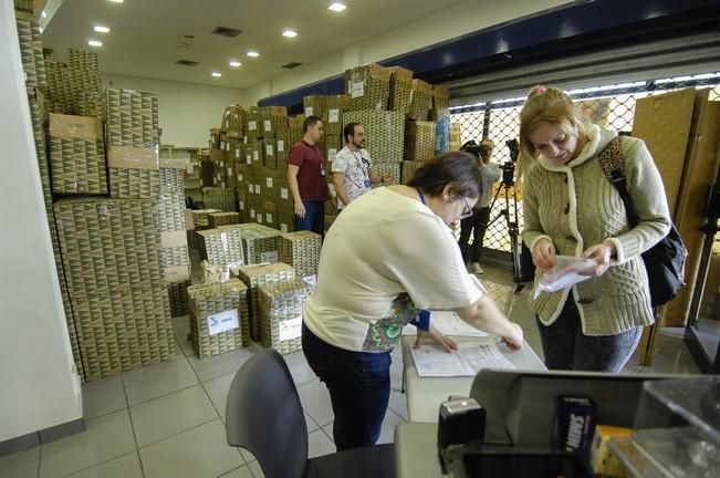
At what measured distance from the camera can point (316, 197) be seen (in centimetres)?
379

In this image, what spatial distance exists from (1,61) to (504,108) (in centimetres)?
402

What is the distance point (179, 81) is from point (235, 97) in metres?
1.32

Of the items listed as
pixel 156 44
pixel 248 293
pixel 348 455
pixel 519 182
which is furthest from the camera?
pixel 156 44

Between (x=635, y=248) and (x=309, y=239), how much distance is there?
7.98ft

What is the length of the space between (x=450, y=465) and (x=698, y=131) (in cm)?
253

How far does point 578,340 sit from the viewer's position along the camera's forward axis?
116 centimetres

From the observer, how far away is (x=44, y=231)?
1514mm

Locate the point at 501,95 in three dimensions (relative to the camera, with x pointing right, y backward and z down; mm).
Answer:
(1501, -3822, -1519)

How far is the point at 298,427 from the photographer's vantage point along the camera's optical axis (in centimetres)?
96

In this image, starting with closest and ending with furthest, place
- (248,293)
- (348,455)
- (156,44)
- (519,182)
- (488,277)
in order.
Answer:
1. (348,455)
2. (519,182)
3. (248,293)
4. (488,277)
5. (156,44)

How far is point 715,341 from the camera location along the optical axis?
7.72ft

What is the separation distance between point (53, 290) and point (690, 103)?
3.37 m

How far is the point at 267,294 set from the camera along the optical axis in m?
2.35

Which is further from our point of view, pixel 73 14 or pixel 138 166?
pixel 73 14

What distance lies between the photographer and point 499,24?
3498mm

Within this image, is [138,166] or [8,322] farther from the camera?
[138,166]

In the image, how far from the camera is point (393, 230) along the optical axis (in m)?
0.87

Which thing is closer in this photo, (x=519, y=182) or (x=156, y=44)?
(x=519, y=182)

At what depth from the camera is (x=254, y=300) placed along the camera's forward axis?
2.51 metres

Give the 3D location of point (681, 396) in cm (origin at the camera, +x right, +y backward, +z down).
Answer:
(45, -50, 22)

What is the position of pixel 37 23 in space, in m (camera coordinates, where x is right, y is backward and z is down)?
(-1.61, -1.80, -1.08)

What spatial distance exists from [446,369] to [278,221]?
4.19 m
